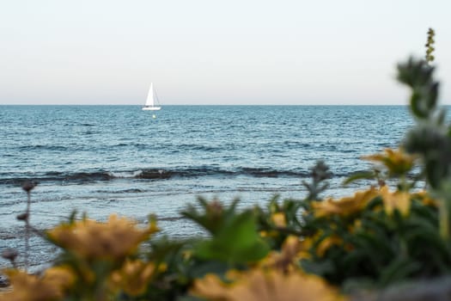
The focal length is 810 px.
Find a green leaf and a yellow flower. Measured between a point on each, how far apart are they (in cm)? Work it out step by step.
Green leaf: pixel (234, 242), depth ~ 49.7 cm
Yellow flower: pixel (100, 237), depth ~ 50.2 cm
Gap in the image plane ~ 8.3 cm
Depth gap = 50.2 - 49.7 = 0.5 cm
Straight-line distance = sqrt(gap in the image plane**2 + depth gap**2) = sqrt(8.3**2 + 0.5**2) = 8.3 cm
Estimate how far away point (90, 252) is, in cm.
49.6
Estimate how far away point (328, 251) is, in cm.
59.6
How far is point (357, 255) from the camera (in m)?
0.556
